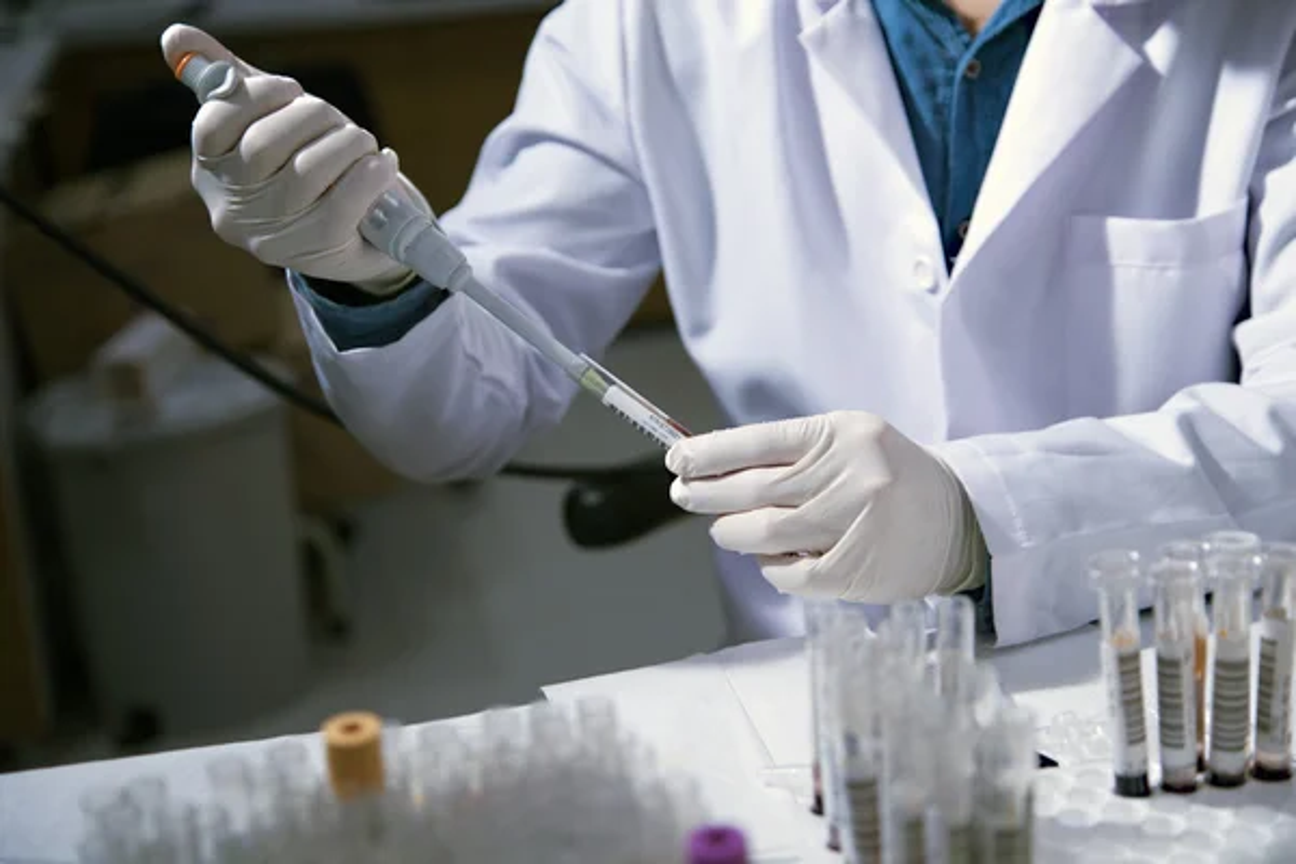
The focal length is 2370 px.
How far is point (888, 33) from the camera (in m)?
1.195
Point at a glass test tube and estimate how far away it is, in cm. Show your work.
Location: (837, 700)
Edges: (832, 849), (849, 605)
Apparent size = sqrt((849 - 832)^2 + (849 - 605)^2) = 245 px
Physical size ≈ 8.9 cm
Distance = focal length * physical size / apparent size = 2370 * 8.9 / 245 = 86.1 cm
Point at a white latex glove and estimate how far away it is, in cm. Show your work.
Location: (834, 508)
Edges: (666, 459), (983, 551)
Apparent size = sqrt((983 - 666)^2 + (551 - 459)^2) = 330 px
Physical size ≈ 14.4 cm
Distance = focal length * physical size / apparent size = 2370 * 14.4 / 330 = 103.4 cm
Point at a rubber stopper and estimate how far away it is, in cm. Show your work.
Location: (355, 752)
Edges: (353, 711), (355, 795)
Apparent size = sqrt((355 - 353)^2 + (795 - 711)^2) = 84 px
Physical size ≈ 2.9 cm
Distance = focal length * physical size / apparent size = 2370 * 2.9 / 84 = 81.8 cm
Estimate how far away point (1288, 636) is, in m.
0.891
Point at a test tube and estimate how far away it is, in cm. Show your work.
Location: (1122, 664)
Edges: (1113, 549), (1132, 795)
Apparent size = sqrt((1132 - 1113)^2 + (795 - 549)^2) = 247 px
Physical size ≈ 9.3 cm
Distance = focal length * physical size / apparent size = 2370 * 9.3 / 247 = 89.2 cm
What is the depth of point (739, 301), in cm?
122.9
